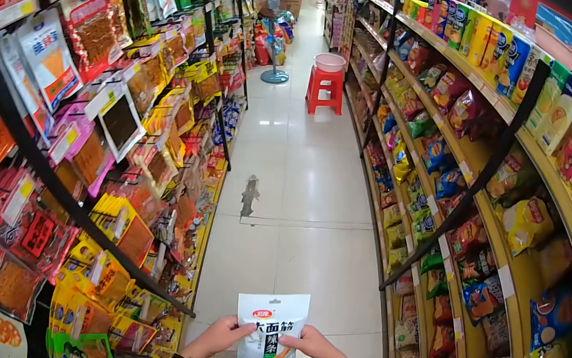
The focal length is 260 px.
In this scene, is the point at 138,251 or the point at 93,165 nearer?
the point at 93,165

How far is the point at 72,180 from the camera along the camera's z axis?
0.538m

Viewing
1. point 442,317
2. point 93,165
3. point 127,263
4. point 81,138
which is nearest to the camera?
point 81,138

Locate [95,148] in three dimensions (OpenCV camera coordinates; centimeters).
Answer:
(-56.7, -8.5, 61.1)

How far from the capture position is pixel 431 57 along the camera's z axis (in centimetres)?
109.6

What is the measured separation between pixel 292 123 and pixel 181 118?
5.302ft

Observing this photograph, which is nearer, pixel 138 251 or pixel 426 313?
pixel 138 251

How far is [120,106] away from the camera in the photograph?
2.295 ft

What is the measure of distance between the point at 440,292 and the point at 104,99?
143.5cm

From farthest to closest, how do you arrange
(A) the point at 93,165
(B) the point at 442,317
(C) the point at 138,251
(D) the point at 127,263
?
1. (B) the point at 442,317
2. (C) the point at 138,251
3. (D) the point at 127,263
4. (A) the point at 93,165

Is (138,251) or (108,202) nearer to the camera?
(108,202)

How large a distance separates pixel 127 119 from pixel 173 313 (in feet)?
3.330

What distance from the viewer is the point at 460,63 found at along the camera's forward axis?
0.770 m

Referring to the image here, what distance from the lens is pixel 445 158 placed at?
1.078 m

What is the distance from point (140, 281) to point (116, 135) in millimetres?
544

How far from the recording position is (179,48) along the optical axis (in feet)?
3.707

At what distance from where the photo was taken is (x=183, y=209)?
1.221 m

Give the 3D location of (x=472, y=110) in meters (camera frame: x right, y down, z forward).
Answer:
(0.741, -0.254, 0.790)

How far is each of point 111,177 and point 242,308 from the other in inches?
27.59

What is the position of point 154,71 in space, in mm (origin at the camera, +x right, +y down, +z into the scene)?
(-548, -451, 915)

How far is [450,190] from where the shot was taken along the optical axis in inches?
37.91

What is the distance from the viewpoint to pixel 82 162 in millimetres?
559

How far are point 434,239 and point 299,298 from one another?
84.1 cm
